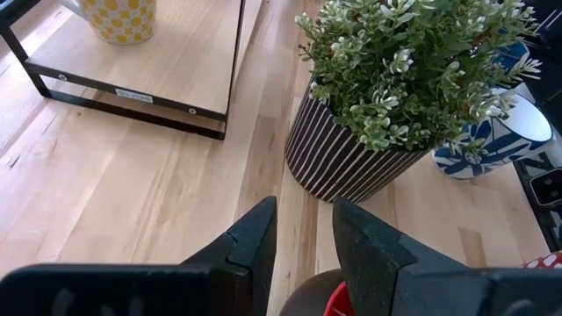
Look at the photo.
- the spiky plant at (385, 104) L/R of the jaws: Right
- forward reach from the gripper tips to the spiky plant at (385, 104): 93 millimetres
